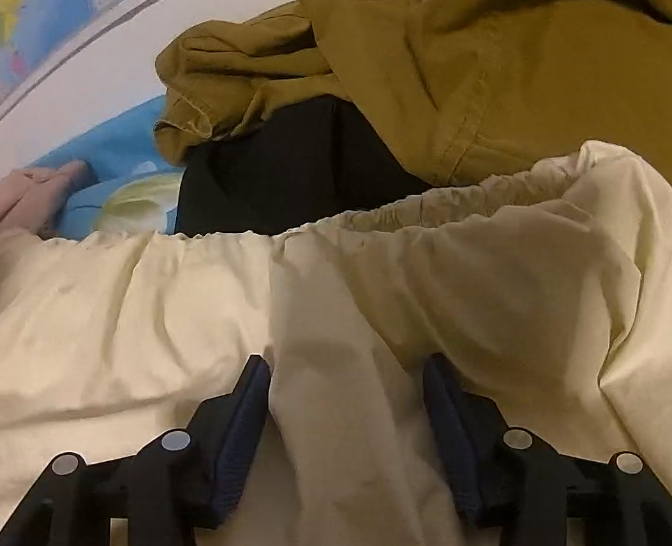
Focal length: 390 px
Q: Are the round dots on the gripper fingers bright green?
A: No, they're light grey.
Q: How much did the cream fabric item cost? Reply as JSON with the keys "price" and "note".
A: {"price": null, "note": "The price can't be told from the photo."}
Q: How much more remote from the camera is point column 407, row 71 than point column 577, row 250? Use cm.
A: 5.6
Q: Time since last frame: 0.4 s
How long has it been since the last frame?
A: 0.4 s
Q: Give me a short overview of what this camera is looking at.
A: Two dark gripper fingers reach in from the bottom of the view, over a cream fabric item with a gathered edge. Behind it lie more fabrics, including an olive-brown one, a black one and some blue material. A pale surface and a patch of colourful pattern show at the upper left.
